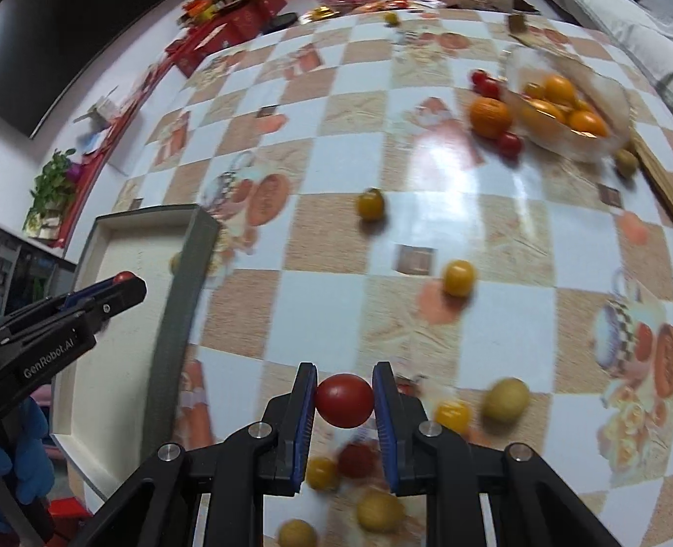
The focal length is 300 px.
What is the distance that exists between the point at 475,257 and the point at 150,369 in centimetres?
23.9

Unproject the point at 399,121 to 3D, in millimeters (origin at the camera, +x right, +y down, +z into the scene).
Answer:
(54, -134, 238)

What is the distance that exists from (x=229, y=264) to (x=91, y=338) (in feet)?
0.45

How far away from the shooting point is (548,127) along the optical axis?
153 mm

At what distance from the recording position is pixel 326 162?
24.4 cm

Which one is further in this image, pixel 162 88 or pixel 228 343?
pixel 162 88

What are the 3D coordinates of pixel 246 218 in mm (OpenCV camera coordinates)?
(-77, -48, 249)

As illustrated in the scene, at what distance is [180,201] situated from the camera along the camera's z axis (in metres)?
0.29

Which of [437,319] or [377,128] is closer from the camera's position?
[437,319]

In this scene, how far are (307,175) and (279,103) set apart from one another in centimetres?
13.4

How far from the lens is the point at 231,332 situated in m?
0.21

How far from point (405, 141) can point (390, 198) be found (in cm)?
5.9

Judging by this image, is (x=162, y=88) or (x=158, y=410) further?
(x=162, y=88)

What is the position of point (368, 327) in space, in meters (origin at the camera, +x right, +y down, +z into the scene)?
(0.020, 0.033, 0.185)

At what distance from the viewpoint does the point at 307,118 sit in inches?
10.83

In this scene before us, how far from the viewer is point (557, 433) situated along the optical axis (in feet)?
0.41

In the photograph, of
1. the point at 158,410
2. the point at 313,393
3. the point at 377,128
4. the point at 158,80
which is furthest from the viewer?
the point at 158,80

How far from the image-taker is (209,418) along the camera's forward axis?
0.20 metres

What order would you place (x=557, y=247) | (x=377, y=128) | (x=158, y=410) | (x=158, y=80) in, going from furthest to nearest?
1. (x=158, y=80)
2. (x=377, y=128)
3. (x=158, y=410)
4. (x=557, y=247)

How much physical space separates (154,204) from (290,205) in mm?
198

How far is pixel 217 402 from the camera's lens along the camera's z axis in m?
0.20

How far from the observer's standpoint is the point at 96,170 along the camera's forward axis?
113.4cm

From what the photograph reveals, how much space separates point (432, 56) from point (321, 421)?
0.37 m
